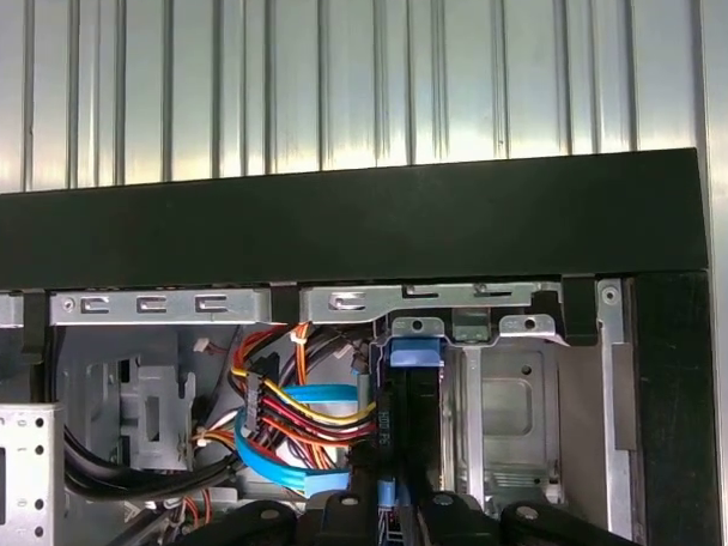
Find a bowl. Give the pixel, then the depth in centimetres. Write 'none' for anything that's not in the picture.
none
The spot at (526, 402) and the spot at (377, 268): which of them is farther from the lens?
the spot at (526, 402)
